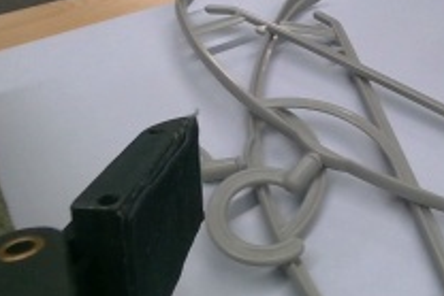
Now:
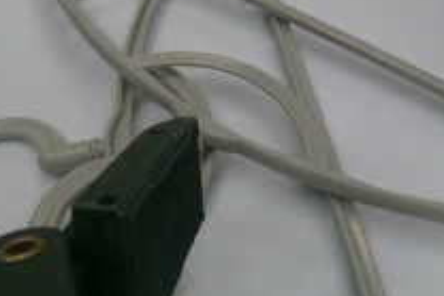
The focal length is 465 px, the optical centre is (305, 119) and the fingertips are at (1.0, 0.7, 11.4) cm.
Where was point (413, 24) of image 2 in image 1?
out of view
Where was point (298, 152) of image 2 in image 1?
[386, 171]
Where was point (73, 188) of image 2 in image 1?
[227, 192]
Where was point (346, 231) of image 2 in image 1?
[428, 230]
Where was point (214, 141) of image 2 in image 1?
[325, 160]
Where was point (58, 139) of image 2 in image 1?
[208, 155]
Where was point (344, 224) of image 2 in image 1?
[426, 225]
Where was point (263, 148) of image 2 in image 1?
[359, 165]
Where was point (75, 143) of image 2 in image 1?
[224, 158]
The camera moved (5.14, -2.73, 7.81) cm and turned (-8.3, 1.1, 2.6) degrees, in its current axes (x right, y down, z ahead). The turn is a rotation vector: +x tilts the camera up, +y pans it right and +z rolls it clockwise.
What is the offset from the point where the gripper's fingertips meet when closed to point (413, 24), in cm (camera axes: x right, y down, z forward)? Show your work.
Match in image 1: out of view, so can't triangulate
Depth ≈ 30.1 cm
Right of the camera = (x − centre x) × depth ÷ focal length = (413 − 305) × 30.1 ÷ 465 = 7.0 cm
Down from the camera = (y − centre y) × depth ÷ focal length = (24 − 119) × 30.1 ÷ 465 = -6.1 cm
From the fingertips = (right, down, depth) − fingertips = (7.0, -6.1, 30.1) − (1.0, 0.7, 11.4) = (6.0, -6.8, 18.7) cm
Is that point where the fingertips would close? no
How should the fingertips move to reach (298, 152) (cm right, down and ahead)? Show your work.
Match in image 1: (386, 171)
Lens distortion: small
With the camera's turn undone = (386, 171) rotated by (8.3, -1.1, -2.6) degrees = (377, 100)
Parallax in x = 377 − 298 = 79 px
Pixels from centre = 377 − 305 = 72 px
Depth = (focal length × move right − pixels from centre × move ahead) ÷ parallax = (465 × 5.14 − 72 × 7.81) ÷ 79 = (2390.1 − 562.32) ÷ 79 = 1827.78 ÷ 79 = 23.1 cm
Right of the camera = (x − centre x) × depth ÷ focal length = (298 − 305) × 23.1 ÷ 465 = -0.3 cm
Down from the camera = (y − centre y) × depth ÷ focal length = (152 − 119) × 23.1 ÷ 465 = 1.6 cm
From the fingertips = (right, down, depth) − fingertips = (-0.3, 1.6, 23.1) − (1.0, 0.7, 11.4) = (-1.3, 0.9, 11.7) cm
Is that point where the fingertips would close? no
